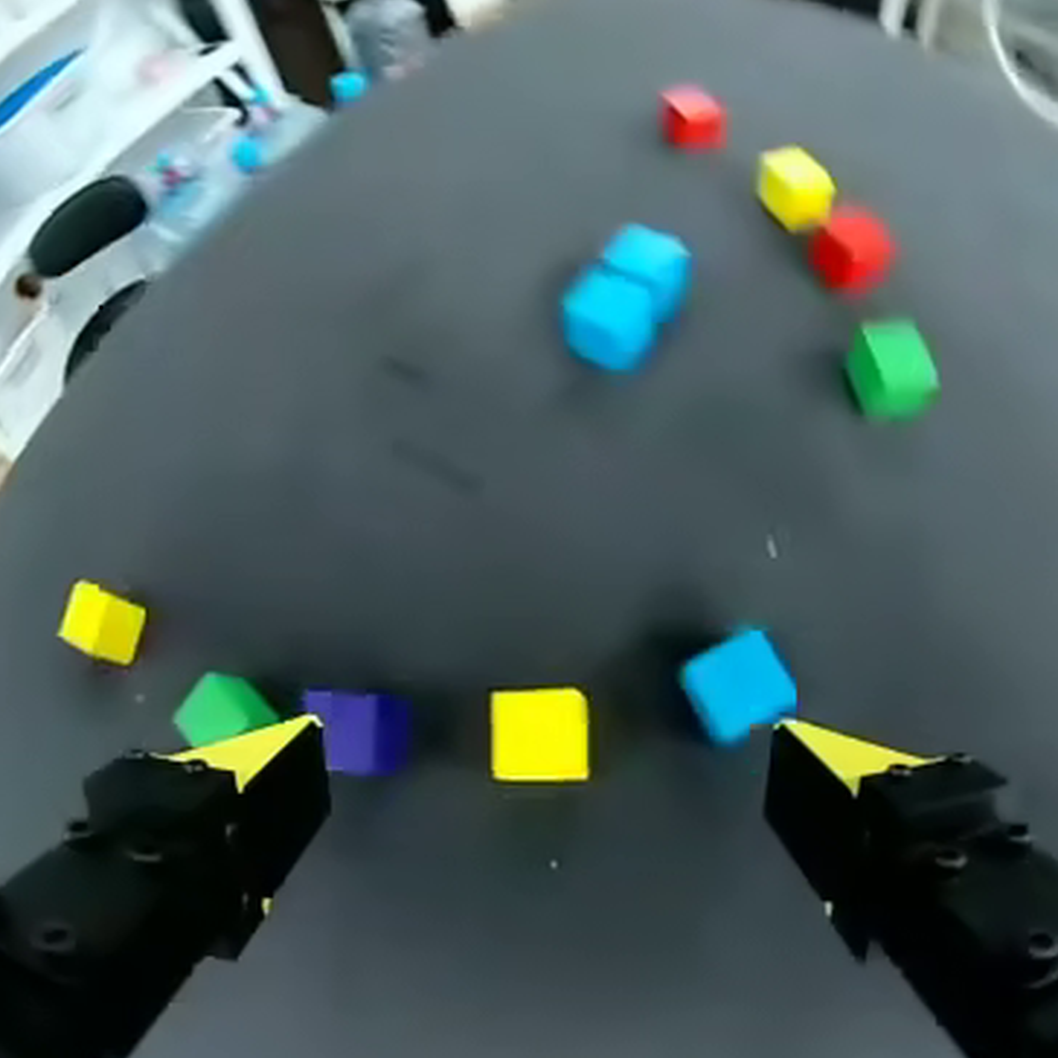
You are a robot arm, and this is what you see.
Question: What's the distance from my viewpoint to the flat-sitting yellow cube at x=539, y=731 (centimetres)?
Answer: 19.4

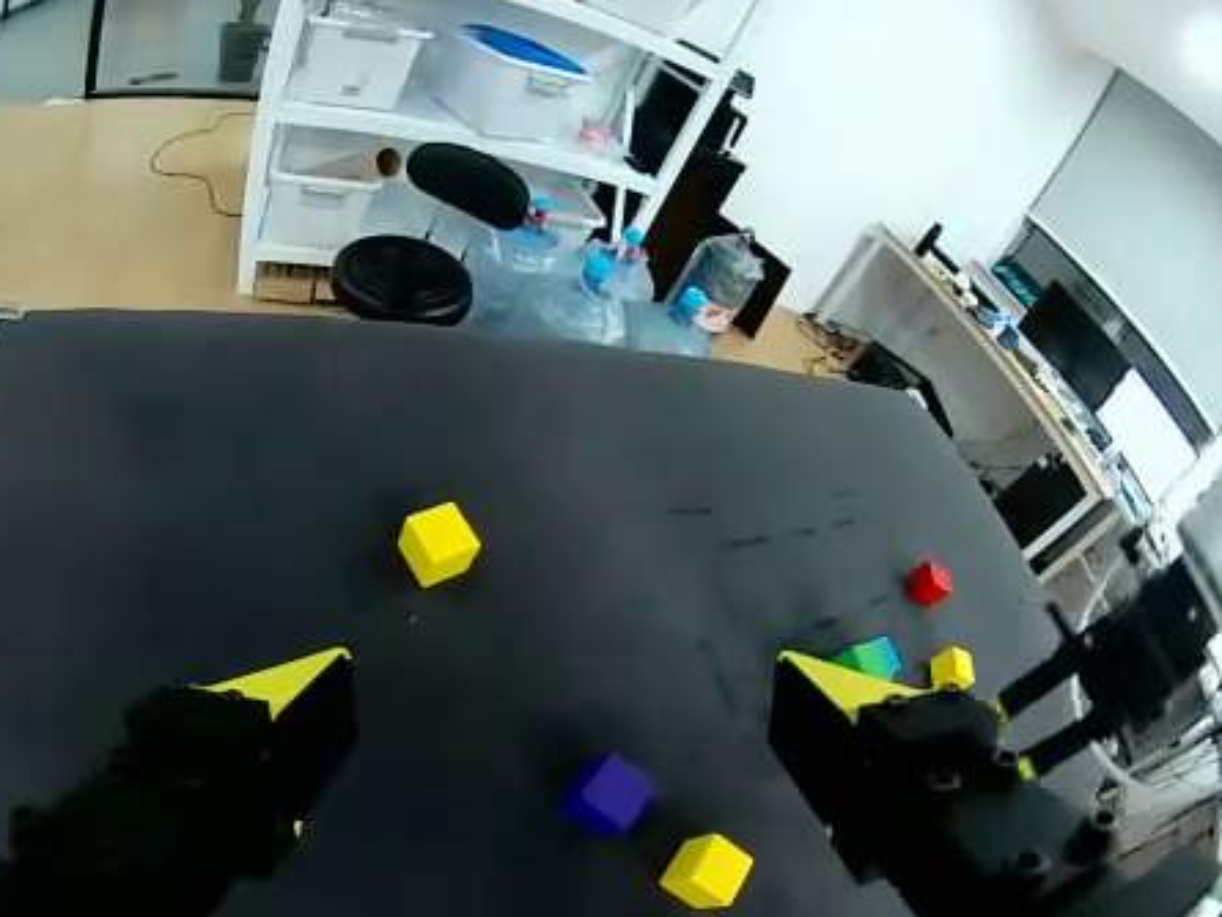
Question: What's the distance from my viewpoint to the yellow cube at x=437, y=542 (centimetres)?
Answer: 29.1

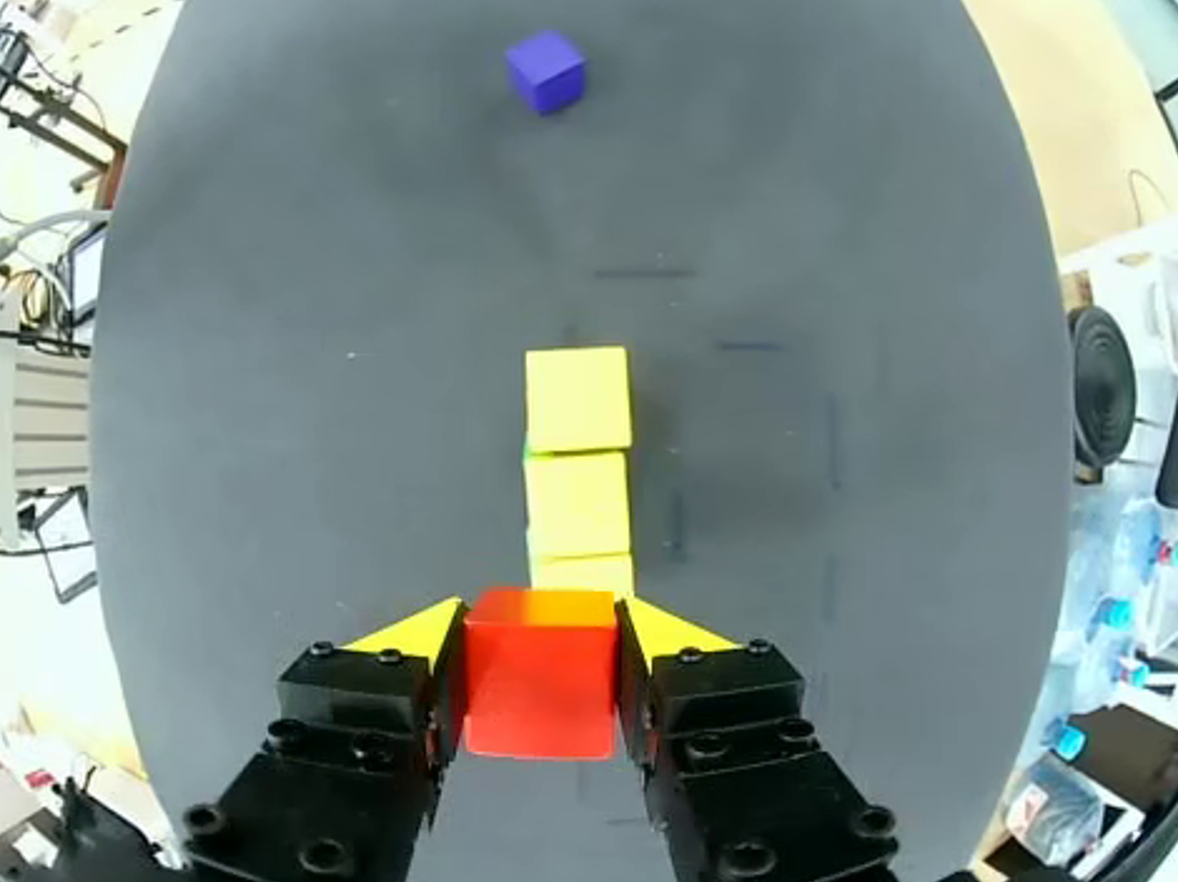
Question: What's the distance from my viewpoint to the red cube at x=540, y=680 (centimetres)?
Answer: 9.2

